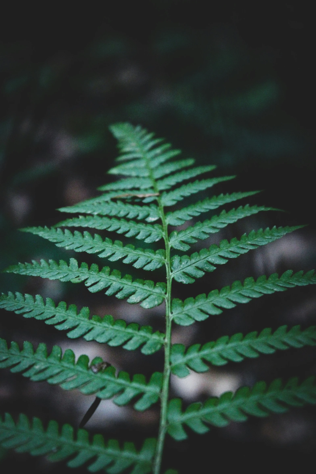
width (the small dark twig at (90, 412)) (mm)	3
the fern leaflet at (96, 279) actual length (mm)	72
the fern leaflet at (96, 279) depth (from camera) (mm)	163
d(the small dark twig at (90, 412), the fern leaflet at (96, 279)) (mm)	59
